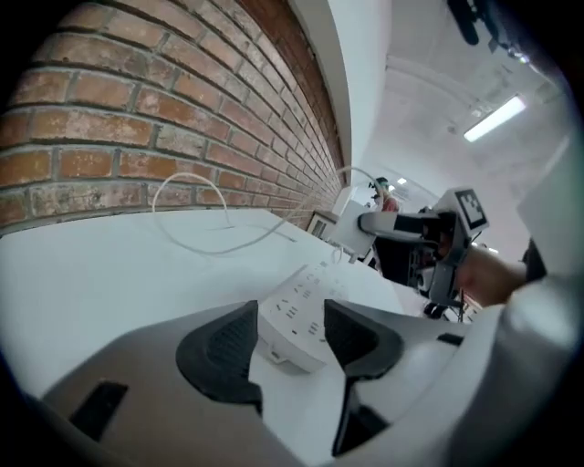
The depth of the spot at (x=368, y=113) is 106.0 cm.
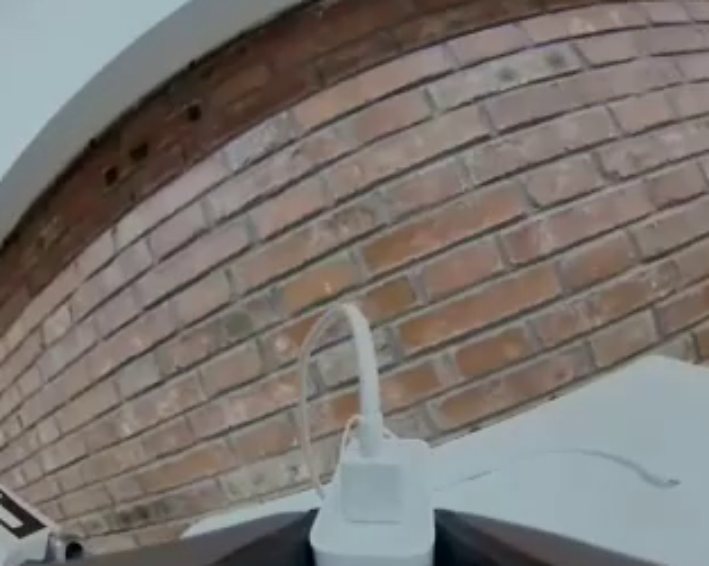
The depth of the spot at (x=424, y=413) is 44.6 cm.
